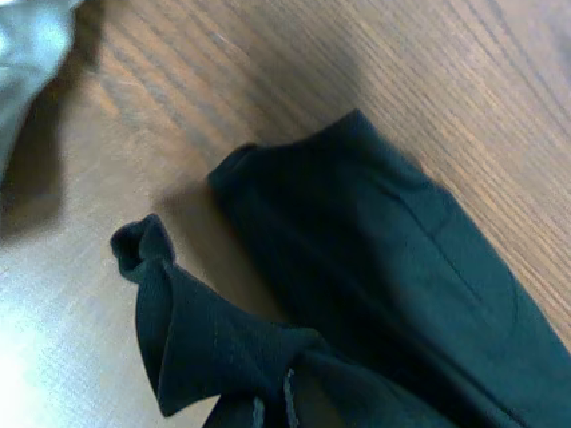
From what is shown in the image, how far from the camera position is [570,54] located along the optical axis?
1.066ft

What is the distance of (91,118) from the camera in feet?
0.66

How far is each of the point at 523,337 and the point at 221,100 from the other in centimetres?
24.2

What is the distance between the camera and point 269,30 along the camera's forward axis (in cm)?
23.9

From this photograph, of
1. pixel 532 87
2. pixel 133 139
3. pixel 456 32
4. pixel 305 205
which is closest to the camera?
pixel 133 139

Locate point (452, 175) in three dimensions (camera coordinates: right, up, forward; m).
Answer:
(0.105, 0.024, 0.276)

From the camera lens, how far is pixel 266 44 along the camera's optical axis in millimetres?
237

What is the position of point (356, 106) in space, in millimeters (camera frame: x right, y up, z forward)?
(41, 63, 255)

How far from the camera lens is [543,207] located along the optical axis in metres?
0.30

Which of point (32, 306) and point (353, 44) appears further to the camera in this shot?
point (353, 44)

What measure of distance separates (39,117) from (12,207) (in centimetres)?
4.3

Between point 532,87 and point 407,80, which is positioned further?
point 532,87

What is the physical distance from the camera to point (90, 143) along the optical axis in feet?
0.66

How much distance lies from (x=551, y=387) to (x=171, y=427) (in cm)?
24.8

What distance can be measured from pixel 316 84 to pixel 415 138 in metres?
0.07

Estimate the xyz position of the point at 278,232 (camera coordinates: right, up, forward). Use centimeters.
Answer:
(-0.4, -1.0, 22.9)

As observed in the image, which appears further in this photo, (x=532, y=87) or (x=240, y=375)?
(x=532, y=87)

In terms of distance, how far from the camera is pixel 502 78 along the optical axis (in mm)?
298

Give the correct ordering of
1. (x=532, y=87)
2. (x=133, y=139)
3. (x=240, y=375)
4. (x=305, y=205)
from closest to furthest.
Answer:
(x=240, y=375) → (x=133, y=139) → (x=305, y=205) → (x=532, y=87)

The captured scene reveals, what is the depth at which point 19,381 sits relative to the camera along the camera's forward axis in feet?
0.60

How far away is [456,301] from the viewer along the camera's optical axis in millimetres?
268

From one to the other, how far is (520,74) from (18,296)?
1.091 feet

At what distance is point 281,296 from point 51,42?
154 millimetres
